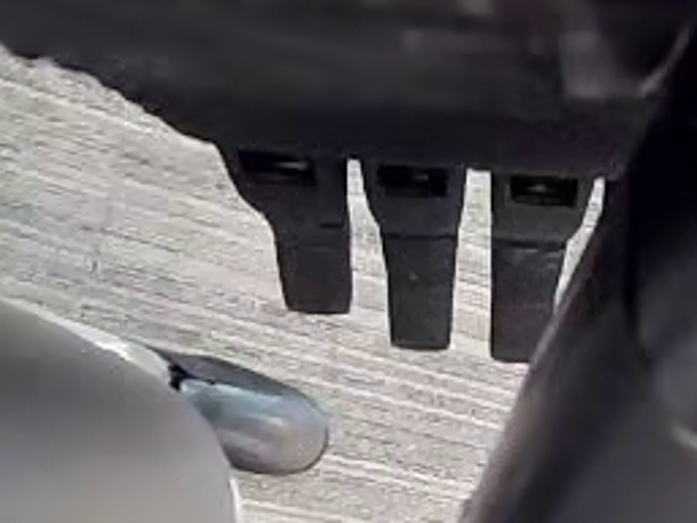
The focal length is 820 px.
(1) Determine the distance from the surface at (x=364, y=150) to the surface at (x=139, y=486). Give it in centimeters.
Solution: 8 cm.
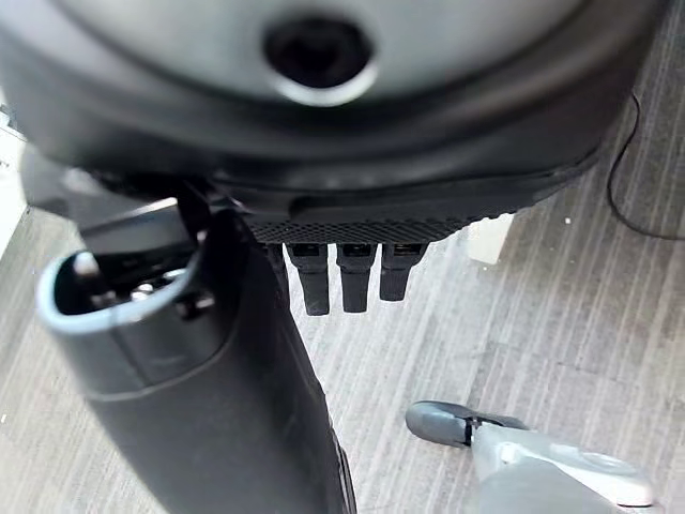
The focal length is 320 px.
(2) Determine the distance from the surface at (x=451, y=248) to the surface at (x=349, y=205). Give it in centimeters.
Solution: 61 cm.
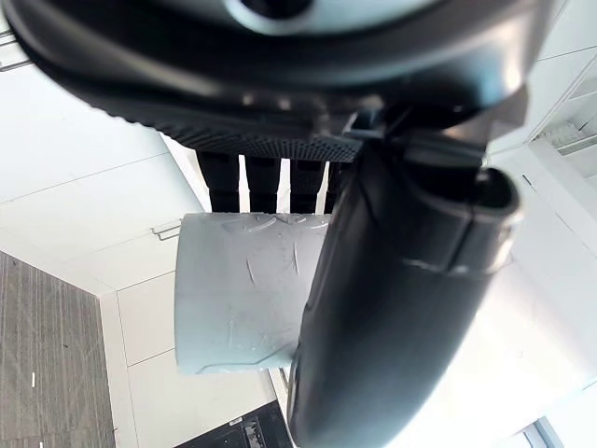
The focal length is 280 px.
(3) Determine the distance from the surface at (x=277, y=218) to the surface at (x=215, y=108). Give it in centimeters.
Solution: 6 cm.
